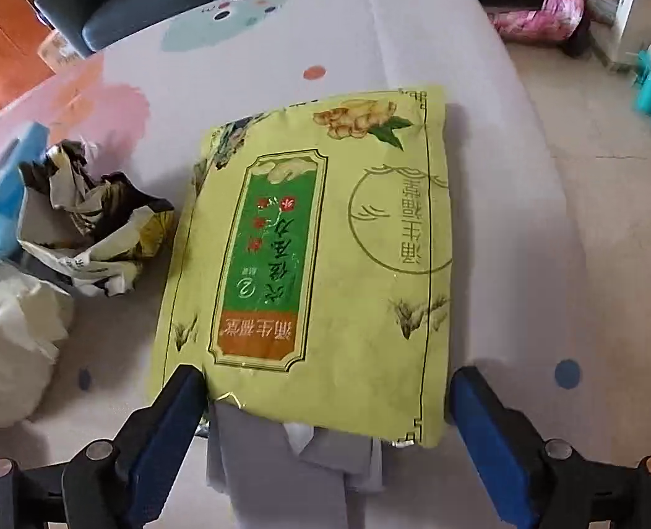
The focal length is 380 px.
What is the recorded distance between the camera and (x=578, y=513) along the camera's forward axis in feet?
0.163

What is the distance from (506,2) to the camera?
1.083m

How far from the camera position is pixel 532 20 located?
37.91 inches

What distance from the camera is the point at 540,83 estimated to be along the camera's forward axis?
0.967m

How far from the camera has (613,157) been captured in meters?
0.842

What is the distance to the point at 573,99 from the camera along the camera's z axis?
0.938m

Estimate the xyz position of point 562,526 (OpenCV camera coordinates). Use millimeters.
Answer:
(45, 49, 48)

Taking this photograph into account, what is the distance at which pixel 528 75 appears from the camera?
3.214 feet

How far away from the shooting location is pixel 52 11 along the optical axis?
42.74 inches

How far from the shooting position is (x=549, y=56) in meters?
1.021
